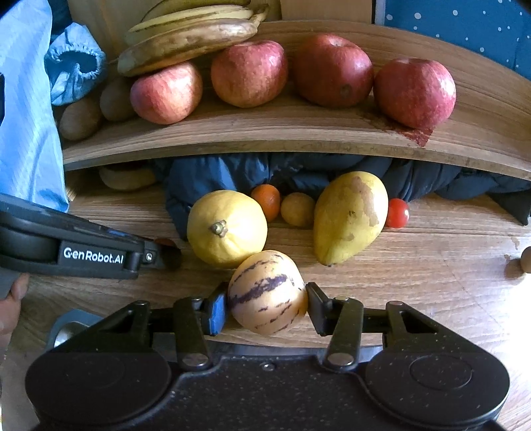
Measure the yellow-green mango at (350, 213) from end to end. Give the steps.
Physical size ≈ 6.0 cm
Edges: (347, 259), (353, 171)
Size in pixels = √((353 − 347)² + (259 − 171)²) = 88 px
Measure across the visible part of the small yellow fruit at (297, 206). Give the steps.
Physical size ≈ 2.7 cm
Edges: (295, 226), (299, 192)
Size in pixels = √((299 − 295)² + (226 − 192)²) = 34 px
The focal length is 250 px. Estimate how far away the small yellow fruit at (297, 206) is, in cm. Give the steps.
Depth = focal length × physical size ÷ size in pixels = 250 × 2.7 ÷ 34 = 19.9 cm
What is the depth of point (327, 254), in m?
0.160
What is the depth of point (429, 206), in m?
0.200
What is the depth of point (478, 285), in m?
0.148
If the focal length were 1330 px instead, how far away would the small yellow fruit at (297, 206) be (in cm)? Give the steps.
Depth = focal length × physical size ÷ size in pixels = 1330 × 2.7 ÷ 34 = 105.6 cm
